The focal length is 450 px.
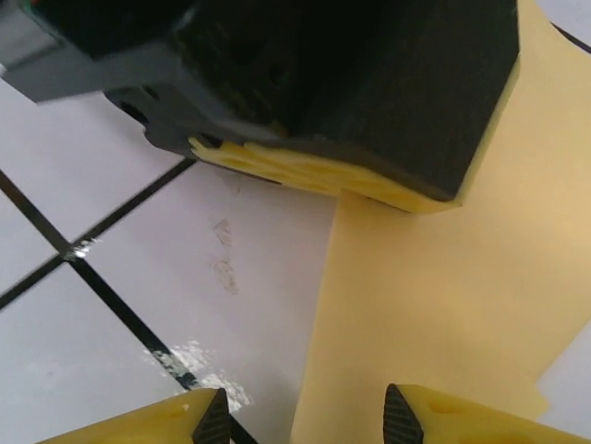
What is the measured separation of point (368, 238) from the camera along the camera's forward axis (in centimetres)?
13.8

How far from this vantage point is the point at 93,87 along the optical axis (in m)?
0.072

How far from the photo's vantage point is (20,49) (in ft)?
0.246

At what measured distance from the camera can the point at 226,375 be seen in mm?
117

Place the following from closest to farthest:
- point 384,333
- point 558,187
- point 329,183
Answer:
point 329,183 < point 384,333 < point 558,187

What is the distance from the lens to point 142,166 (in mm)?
145

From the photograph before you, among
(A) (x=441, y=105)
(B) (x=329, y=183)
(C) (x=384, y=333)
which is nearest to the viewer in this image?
(A) (x=441, y=105)

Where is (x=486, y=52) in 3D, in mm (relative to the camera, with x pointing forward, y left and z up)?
(80, -33, 30)

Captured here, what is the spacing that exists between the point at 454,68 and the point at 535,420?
0.323 ft

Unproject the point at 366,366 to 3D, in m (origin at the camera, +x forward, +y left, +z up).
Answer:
(0.121, -0.019, -0.039)

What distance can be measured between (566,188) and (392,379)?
0.089 metres

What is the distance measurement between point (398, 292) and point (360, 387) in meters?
0.030

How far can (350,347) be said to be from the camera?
123 millimetres

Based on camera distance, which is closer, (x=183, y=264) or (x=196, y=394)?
(x=196, y=394)

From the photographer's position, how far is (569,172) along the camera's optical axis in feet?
0.502

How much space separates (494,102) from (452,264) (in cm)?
6.2

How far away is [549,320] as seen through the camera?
131mm

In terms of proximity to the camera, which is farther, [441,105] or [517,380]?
[517,380]

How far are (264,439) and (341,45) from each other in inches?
3.68

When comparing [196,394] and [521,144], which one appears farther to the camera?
[521,144]

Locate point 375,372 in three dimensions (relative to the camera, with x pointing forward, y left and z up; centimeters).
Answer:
(12.0, -2.2, -4.1)

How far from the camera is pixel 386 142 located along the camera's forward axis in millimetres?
64
